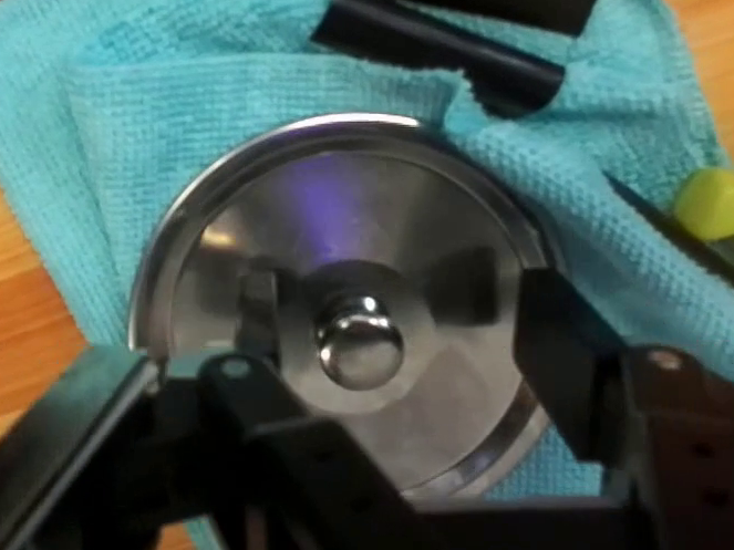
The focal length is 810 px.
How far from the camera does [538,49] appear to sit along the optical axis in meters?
0.17

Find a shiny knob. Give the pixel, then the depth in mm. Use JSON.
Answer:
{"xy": [362, 348], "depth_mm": 177}

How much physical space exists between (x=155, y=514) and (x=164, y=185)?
0.08m

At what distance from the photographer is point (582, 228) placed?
0.17 meters

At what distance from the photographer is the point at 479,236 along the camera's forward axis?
18.0 cm

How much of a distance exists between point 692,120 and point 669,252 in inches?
1.16

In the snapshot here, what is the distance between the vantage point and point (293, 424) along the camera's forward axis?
0.330 ft

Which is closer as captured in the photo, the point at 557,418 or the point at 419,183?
the point at 557,418

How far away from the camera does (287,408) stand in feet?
0.35

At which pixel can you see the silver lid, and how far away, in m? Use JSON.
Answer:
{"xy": [436, 436], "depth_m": 0.194}

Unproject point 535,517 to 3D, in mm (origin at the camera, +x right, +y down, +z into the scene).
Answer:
(19, 28, 98)

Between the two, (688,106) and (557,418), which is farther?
(688,106)

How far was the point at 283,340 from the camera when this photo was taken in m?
0.18

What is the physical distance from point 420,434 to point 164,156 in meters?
0.09

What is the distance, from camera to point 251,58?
0.17m

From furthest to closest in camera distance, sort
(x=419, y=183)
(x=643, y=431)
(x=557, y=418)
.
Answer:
(x=419, y=183)
(x=557, y=418)
(x=643, y=431)

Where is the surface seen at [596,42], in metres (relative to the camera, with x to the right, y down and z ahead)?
(0.048, -0.049, 0.175)

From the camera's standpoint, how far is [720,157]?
0.19m
